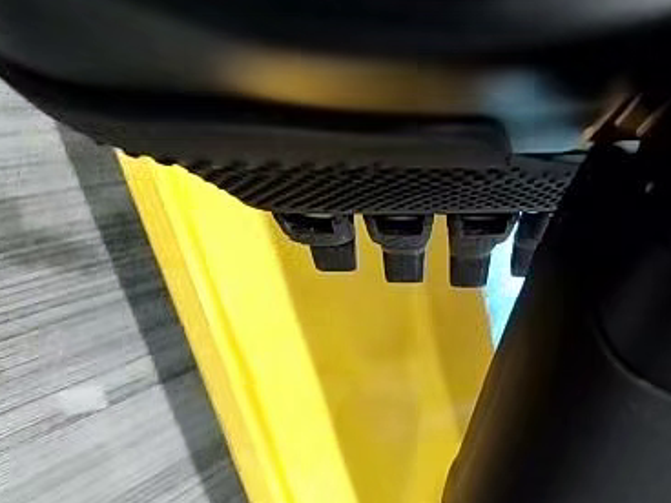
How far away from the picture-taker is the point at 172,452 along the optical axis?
25.57 inches

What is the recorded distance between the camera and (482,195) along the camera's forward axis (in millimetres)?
88

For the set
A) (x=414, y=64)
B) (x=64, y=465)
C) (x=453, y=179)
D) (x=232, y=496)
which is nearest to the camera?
(x=414, y=64)

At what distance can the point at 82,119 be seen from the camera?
0.068 metres

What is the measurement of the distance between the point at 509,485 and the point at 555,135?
1.80 inches

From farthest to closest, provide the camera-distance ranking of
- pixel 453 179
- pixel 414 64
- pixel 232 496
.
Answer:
pixel 232 496, pixel 453 179, pixel 414 64

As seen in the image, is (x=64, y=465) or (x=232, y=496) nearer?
(x=64, y=465)

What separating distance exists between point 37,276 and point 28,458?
17.0 centimetres

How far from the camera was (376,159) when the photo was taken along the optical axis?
7.0 cm

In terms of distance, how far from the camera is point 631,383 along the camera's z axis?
5.5 centimetres

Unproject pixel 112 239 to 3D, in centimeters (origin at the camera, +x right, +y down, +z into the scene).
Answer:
(-22.3, -0.8, 63.0)

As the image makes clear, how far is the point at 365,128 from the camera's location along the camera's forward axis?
63 mm

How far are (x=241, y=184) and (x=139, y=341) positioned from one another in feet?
1.940

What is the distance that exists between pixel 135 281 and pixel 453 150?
0.619 m

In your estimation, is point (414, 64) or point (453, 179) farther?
point (453, 179)

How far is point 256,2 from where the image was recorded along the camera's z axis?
0.169ft

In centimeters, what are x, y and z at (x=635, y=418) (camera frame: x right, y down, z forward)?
(3.4, 1.9, 5.6)

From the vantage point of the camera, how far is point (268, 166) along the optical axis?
77 millimetres

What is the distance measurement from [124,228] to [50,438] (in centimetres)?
21.9

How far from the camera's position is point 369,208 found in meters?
0.101

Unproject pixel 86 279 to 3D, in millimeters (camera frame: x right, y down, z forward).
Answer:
(-241, 32, 610)

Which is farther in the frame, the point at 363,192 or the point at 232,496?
the point at 232,496
